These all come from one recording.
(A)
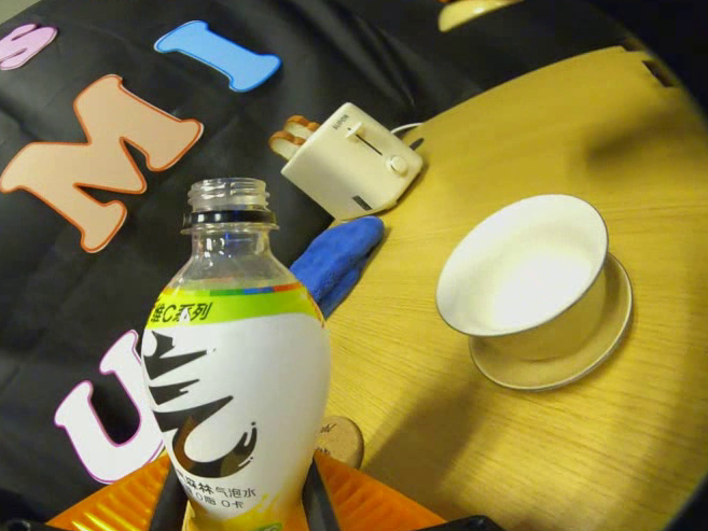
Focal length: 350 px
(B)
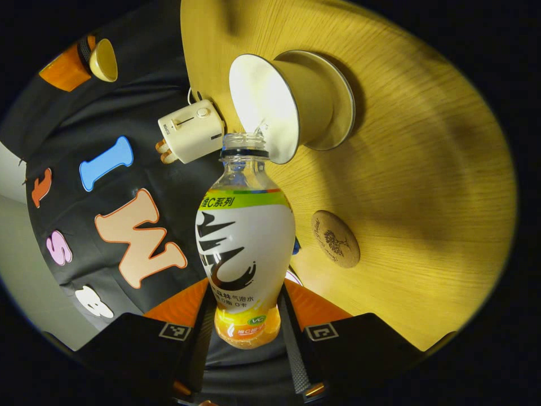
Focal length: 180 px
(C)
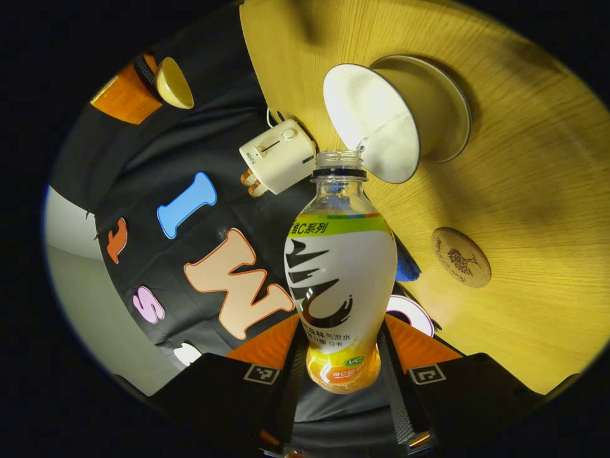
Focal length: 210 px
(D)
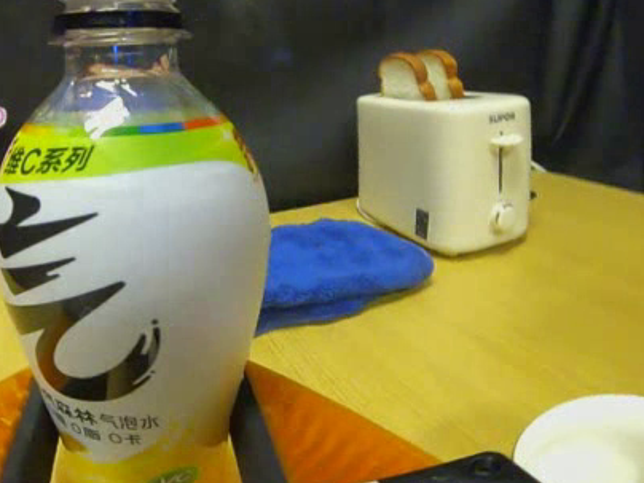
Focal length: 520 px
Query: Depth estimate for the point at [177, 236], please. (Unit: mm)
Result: 83 millimetres
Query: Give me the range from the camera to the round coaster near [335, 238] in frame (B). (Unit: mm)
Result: 227 millimetres
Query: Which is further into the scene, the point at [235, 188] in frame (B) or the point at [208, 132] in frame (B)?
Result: The point at [208, 132] in frame (B)
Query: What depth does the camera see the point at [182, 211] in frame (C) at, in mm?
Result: 709 millimetres
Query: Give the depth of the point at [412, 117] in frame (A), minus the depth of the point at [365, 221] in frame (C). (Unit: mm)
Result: 725 millimetres
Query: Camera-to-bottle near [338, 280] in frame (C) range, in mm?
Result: 79 millimetres
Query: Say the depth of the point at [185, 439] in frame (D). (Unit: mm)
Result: 109 millimetres
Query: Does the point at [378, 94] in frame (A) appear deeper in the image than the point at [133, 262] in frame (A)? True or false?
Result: True
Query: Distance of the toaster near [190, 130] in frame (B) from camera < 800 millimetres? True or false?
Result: True
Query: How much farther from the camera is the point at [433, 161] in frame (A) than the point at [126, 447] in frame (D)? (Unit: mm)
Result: 402 millimetres
